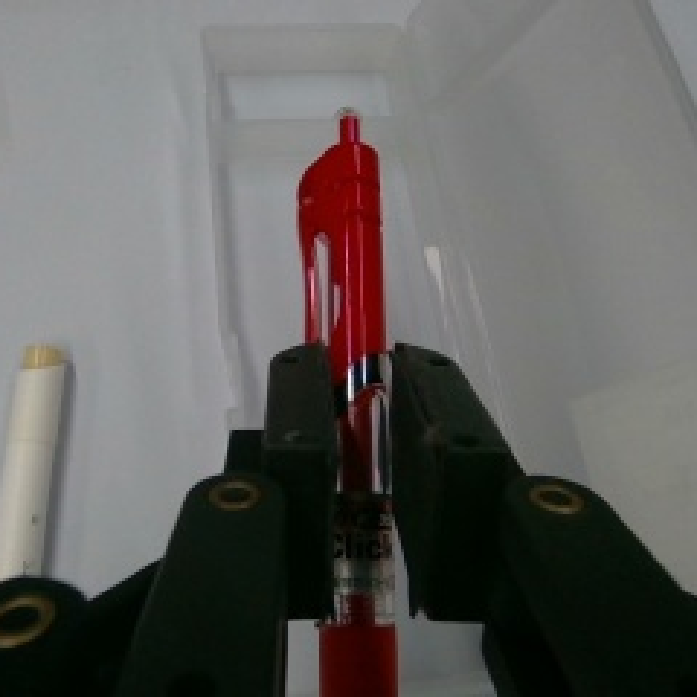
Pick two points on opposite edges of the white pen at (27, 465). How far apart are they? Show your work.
True size ≈ 1.2 cm
Endpoints: (3, 462), (49, 468)
Size in the image = sqrt((49 - 3)^2 + (468 - 462)^2) = 46 px
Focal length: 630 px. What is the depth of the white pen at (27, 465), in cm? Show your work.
Distance from the camera = focal length * true size / size in the image = 630 * 1.2 / 46 = 16.4 cm
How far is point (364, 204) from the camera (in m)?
0.100
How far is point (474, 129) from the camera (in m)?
0.235
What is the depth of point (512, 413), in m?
0.193
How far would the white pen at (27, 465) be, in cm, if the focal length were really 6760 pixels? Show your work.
Distance from the camera = focal length * true size / size in the image = 6760 * 1.2 / 46 = 176.3 cm
